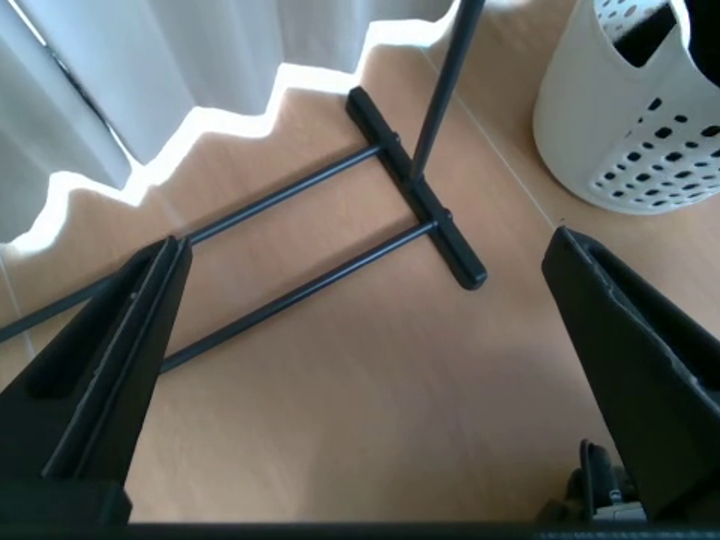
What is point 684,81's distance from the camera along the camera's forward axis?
1.775ft

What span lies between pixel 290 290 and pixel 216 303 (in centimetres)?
12.0

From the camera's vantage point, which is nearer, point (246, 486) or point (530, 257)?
point (246, 486)

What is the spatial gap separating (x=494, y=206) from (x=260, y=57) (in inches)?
18.11

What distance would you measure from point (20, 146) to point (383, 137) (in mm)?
561

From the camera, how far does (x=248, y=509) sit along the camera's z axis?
68.9 cm

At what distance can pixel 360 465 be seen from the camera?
0.714 m

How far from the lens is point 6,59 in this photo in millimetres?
516

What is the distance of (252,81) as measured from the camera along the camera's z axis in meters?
0.791

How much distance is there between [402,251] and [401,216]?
0.062 m

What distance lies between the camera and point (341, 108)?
2.961 ft

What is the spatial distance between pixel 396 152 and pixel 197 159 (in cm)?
35.2

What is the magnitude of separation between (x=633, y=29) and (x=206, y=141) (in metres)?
0.664

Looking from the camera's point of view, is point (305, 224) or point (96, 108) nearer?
point (96, 108)

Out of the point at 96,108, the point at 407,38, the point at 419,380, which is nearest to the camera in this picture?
the point at 96,108

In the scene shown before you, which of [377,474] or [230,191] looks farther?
[230,191]

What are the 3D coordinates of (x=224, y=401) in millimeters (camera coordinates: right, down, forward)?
(-207, 199, 732)

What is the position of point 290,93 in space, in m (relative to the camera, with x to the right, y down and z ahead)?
(-0.131, -0.329, 0.904)

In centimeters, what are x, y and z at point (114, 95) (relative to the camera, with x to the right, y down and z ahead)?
(-33.6, -24.0, 64.7)

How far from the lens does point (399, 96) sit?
917mm

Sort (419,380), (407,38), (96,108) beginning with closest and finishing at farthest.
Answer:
1. (96,108)
2. (419,380)
3. (407,38)

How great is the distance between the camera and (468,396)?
0.753 meters

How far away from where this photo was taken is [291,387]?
29.28 inches
